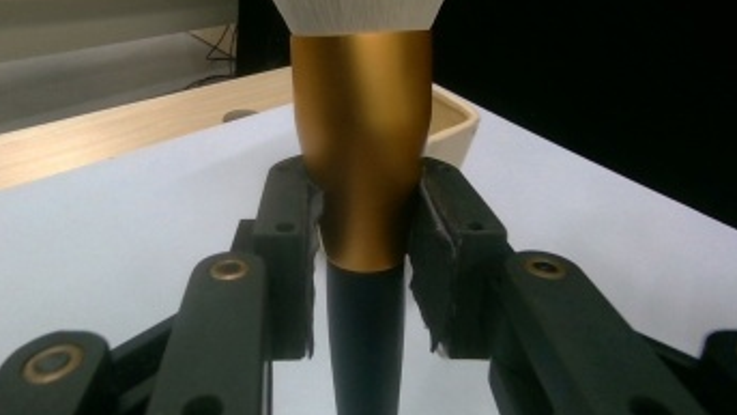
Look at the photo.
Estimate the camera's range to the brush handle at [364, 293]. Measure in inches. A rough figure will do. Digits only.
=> 3
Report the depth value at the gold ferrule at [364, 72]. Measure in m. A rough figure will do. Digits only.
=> 0.07
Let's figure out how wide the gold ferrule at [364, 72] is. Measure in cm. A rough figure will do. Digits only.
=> 2
